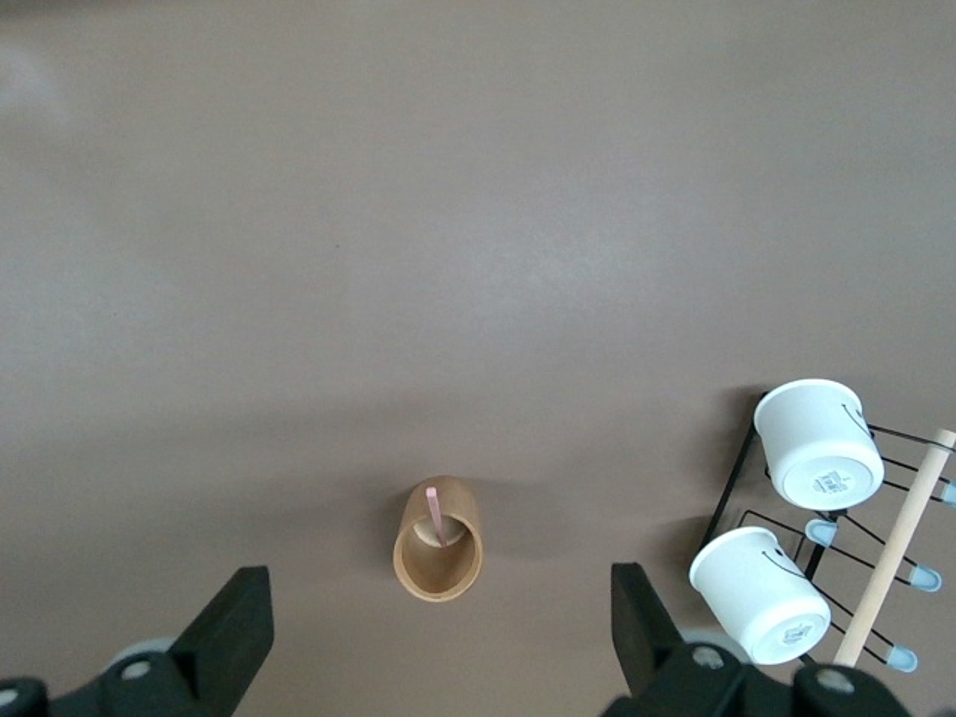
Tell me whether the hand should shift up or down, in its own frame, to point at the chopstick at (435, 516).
Down.
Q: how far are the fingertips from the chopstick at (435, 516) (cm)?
About 35.6 cm.
